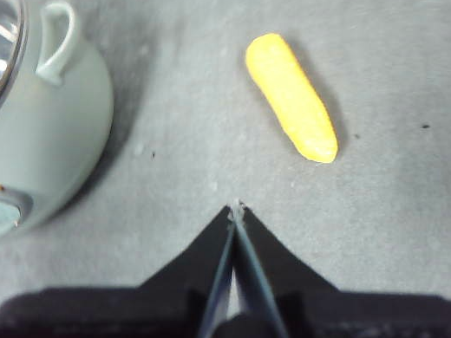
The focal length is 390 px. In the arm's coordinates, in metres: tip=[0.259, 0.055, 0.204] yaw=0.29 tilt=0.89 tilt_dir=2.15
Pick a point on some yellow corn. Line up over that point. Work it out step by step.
Yellow corn: at (276, 70)
Where the gripper would land: (320, 282)
Gap right in the picture ≈ -0.017 m
Gap up in the picture ≈ 0.168 m
Picture right, in the arm's axes = (cos(yaw), sin(yaw)) = (cos(0.29), sin(0.29)) = (0.958, 0.286)
Picture up, in the arm's axes = (-sin(yaw), cos(yaw)) = (-0.286, 0.958)
Move = gap right × picture right + gap up × picture up = -0.017 × (0.958, 0.286) + 0.168 × (-0.286, 0.958) = (-0.064, 0.156) m
Goal = tip + move = (0.259, 0.055) + (-0.064, 0.156) = (0.195, 0.211) m
Distance to move = √((-0.064)² + 0.156²) = 0.169 m
Lined up to begin with (within 0.02 m)? 0.169 ≥ 0.02, so no
